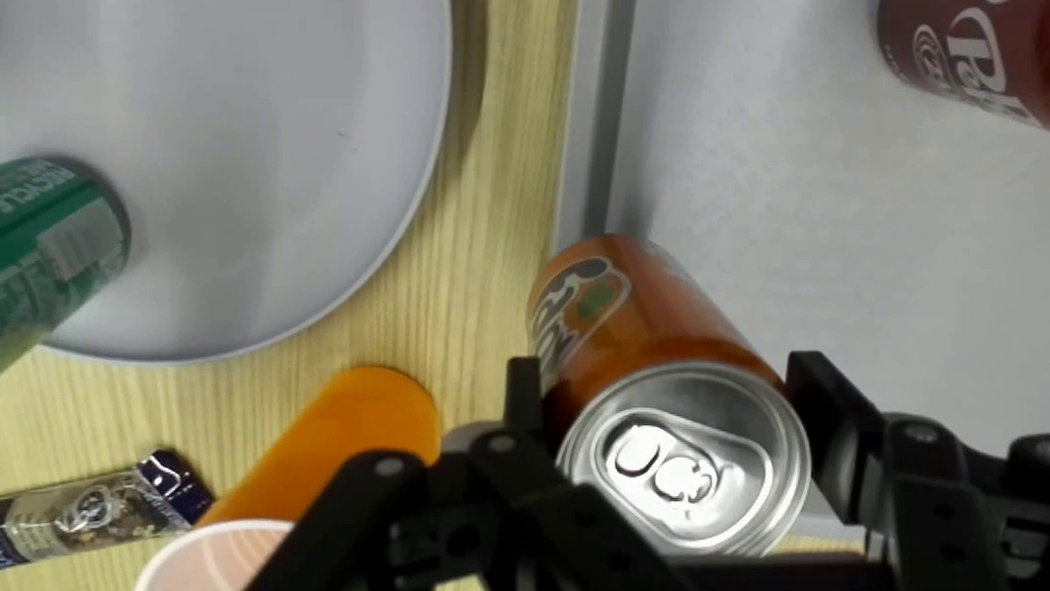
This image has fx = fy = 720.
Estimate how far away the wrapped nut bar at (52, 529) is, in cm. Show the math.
Physical size ≈ 3.3 cm
Edge pixels: (41, 487), (59, 556)
Apparent size = √((59 − 41)² + (556 − 487)²) = 71 px
Distance from the camera = focal length × physical size ÷ apparent size = 720 × 3.3 ÷ 71 = 33.5 cm
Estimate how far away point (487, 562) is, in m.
0.12
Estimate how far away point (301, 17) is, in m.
0.25
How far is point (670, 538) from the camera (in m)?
0.15
